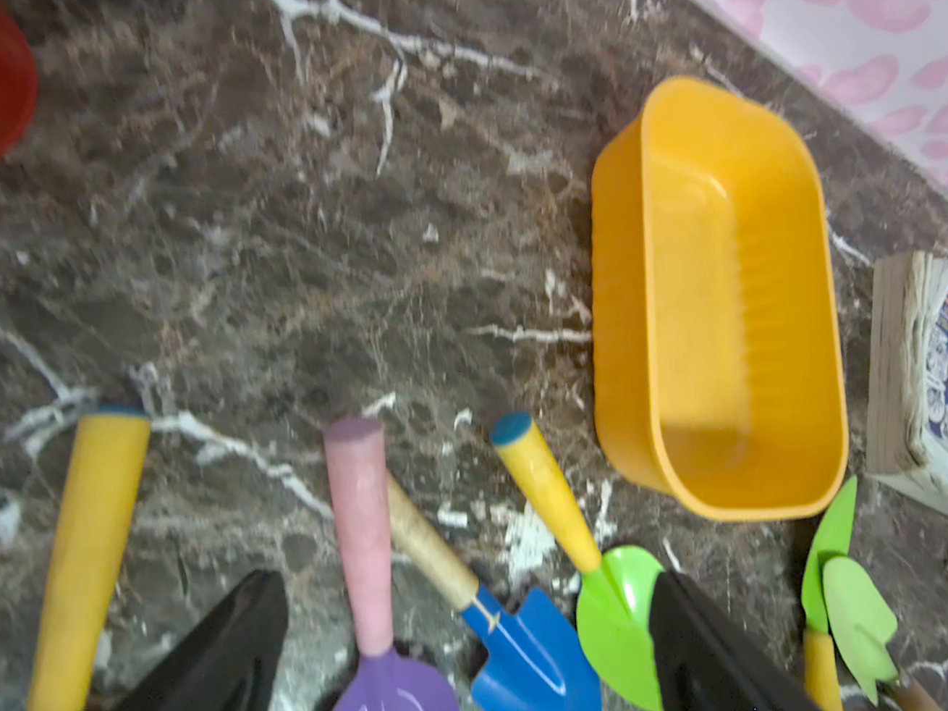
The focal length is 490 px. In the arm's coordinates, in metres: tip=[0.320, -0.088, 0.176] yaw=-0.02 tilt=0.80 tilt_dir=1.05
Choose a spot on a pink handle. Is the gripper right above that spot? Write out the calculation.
Pink handle: pixel (354, 439)
Going straight down, the gripper lands at: (329, 505)
Gap right in the picture: about 0.006 m
Gap up in the picture: about 0.027 m
Picture right, in the arm's axes = (cos(yaw), sin(yaw)) = (cos(-0.02), sin(-0.02)) = (1.000, -0.020)
Picture up, in the arm's axes = (-sin(yaw), cos(yaw)) = (0.020, 1.000)
Move = gap right * picture right + gap up * picture up = 0.006 * (1.000, -0.020) + 0.027 * (0.020, 1.000) = (0.007, 0.027) m
New position = tip + move = (0.320, -0.088) + (0.007, 0.027) = (0.327, -0.061) m
Length of the move = sqrt(0.007^2 + 0.027^2) = 0.028 m
Lined up (within 0.02 m)? 0.028 >= 0.02, so no
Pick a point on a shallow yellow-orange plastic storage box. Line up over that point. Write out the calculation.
Shallow yellow-orange plastic storage box: pixel (716, 325)
Going straight down, the gripper lands at: (329, 505)
Gap right in the picture: about 0.281 m
Gap up in the picture: about 0.104 m
Picture right, in the arm's axes = (cos(yaw), sin(yaw)) = (cos(-0.02), sin(-0.02)) = (1.000, -0.020)
Picture up, in the arm's axes = (-sin(yaw), cos(yaw)) = (0.020, 1.000)
Move = gap right * picture right + gap up * picture up = 0.281 * (1.000, -0.020) + 0.104 * (0.020, 1.000) = (0.283, 0.098) m
New position = tip + move = (0.320, -0.088) + (0.283, 0.098) = (0.603, 0.010) m
Length of the move = sqrt(0.283^2 + 0.098^2) = 0.299 m
Lined up already (within 0.02 m)? 0.299 >= 0.02, so no
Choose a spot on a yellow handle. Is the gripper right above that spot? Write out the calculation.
Yellow handle: pixel (517, 439)
Going straight down, the gripper lands at: (329, 505)
Gap right in the picture: about 0.088 m
Gap up in the picture: about 0.027 m
Picture right, in the arm's axes = (cos(yaw), sin(yaw)) = (cos(-0.02), sin(-0.02)) = (1.000, -0.020)
Picture up, in the arm's axes = (-sin(yaw), cos(yaw)) = (0.020, 1.000)
Move = gap right * picture right + gap up * picture up = 0.088 * (1.000, -0.020) + 0.027 * (0.020, 1.000) = (0.089, 0.025) m
New position = tip + move = (0.320, -0.088) + (0.089, 0.025) = (0.409, -0.063) m
Length of the move = sqrt(0.089^2 + 0.025^2) = 0.092 m
Lined up (within 0.02 m)? 0.092 >= 0.02, so no
